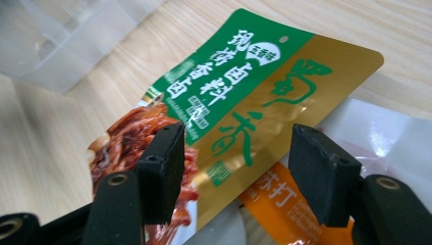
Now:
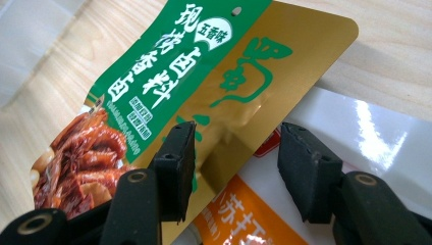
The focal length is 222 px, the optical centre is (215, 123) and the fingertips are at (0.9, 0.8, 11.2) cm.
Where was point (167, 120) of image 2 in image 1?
[223, 115]
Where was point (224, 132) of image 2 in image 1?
[275, 125]
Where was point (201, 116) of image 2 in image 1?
[255, 113]
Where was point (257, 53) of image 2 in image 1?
[303, 70]
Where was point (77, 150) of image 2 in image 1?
[138, 134]
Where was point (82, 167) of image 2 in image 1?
[143, 147]
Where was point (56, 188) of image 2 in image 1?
[118, 162]
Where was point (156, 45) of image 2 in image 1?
[211, 58]
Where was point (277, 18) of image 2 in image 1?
[319, 47]
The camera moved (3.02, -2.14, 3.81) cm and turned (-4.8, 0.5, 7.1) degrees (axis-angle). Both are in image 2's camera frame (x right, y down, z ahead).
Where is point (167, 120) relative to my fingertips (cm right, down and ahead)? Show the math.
Match in image 1: (223, 115)
Lens distortion: small
Without the rotation = (223, 115) rotated by (4.8, -0.5, -7.1) degrees = (219, 96)
Shift in x = 219 − 167 = 52 px
Pixels from centre = 219 − 215 = 4 px
Depth = (focal length × move right − pixels from centre × move ahead) / shift = (222 × 3.02 − 4 × 3.81) / 52 = (670.44 − 15.24) / 52 = 655.2 / 52 = 12.6 cm
Right of the camera = (x − centre x) × depth / focal length = (167 − 215) × 12.6 / 222 = -2.7 cm
Down from the camera = (y − centre y) × depth / focal length = (120 − 123) × 12.6 / 222 = -0.2 cm
Offset = (right, down, depth) − fingertips = (-2.7, -0.2, 12.6) − (0.9, 0.8, 11.2) = (-3.6, -1.0, 1.4) cm
Between the fingers? no
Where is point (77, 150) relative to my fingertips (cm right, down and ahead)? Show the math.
Match in image 1: (138, 134)
Lens distortion: small
Without the rotation = (138, 134) rotated by (4.8, -0.5, -7.1) degrees = (137, 125)
Shift in x = 137 − 77 = 60 px
Pixels from centre = 137 − 215 = -78 px
Depth = (focal length × move right − pixels from centre × move ahead) / shift = (222 × 3.02 − (-78) × 3.81) / 60 = (670.44 − (-297.18)) / 60 = 967.62 / 60 = 16.1 cm
Right of the camera = (x − centre x) × depth / focal length = (77 − 215) × 16.1 / 222 = -10.0 cm
Down from the camera = (y − centre y) × depth / focal length = (150 − 123) × 16.1 / 222 = 2.0 cm
Offset = (right, down, depth) − fingertips = (-10.0, 2.0, 16.1) − (0.9, 0.8, 11.2) = (-10.9, 1.2, 4.9) cm
Between the fingers? no
